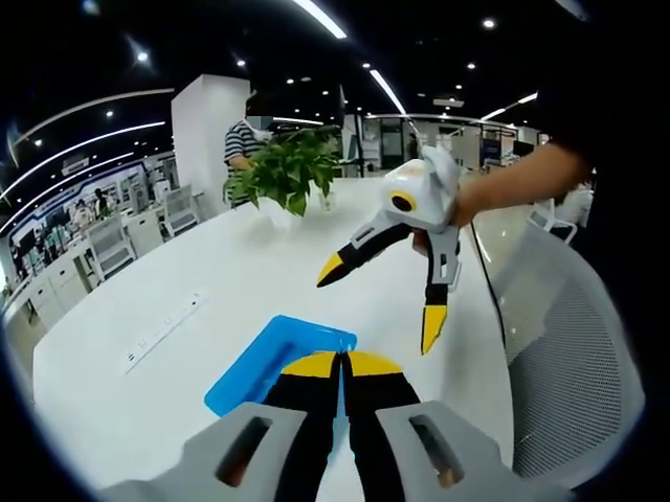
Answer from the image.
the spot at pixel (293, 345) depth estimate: 1 foot
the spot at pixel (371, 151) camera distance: 20 feet
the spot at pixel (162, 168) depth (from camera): 12 feet
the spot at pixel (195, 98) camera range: 7 feet
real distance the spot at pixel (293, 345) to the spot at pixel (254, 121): 5 feet
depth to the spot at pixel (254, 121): 4 feet
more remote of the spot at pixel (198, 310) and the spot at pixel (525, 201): The spot at pixel (198, 310)
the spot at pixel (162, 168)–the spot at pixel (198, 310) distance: 18 feet
